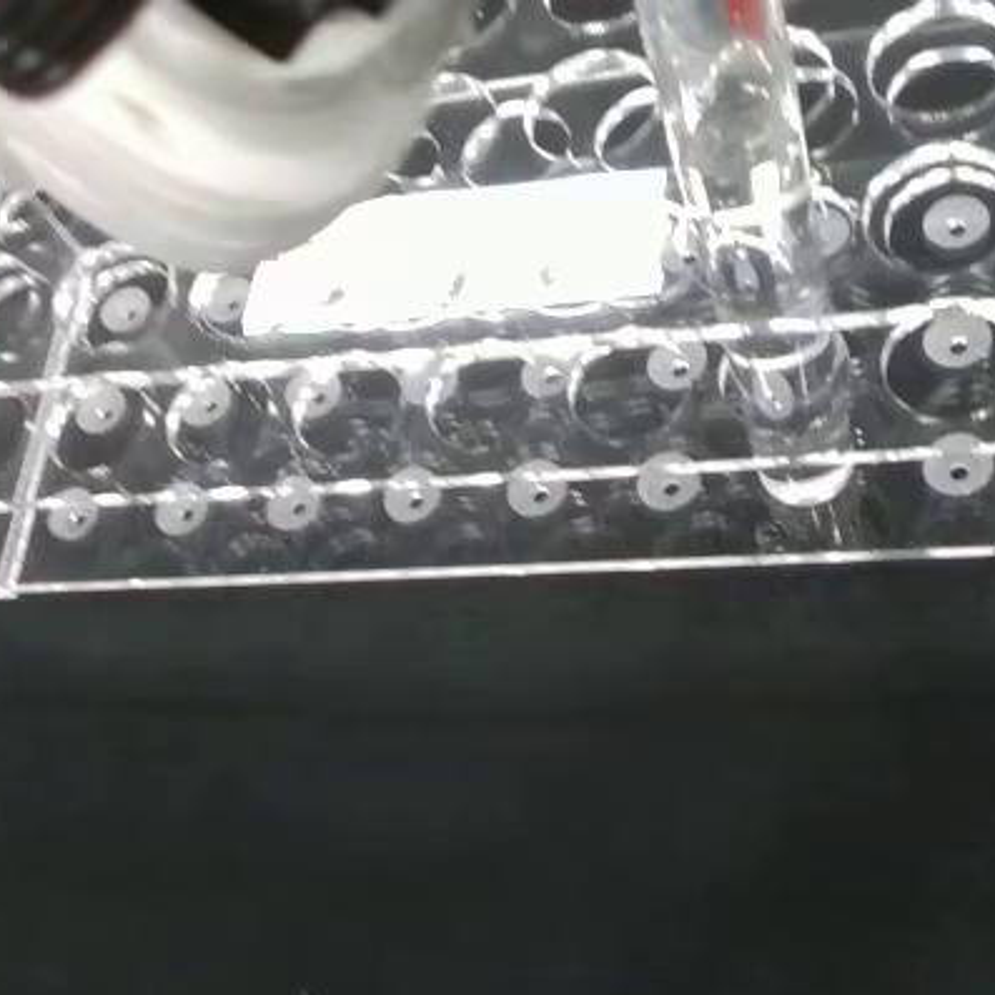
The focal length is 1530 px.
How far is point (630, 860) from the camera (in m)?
0.239
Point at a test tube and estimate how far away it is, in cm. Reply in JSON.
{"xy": [720, 51], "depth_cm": 18.0}
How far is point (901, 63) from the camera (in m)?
0.218
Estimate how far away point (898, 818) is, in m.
0.230
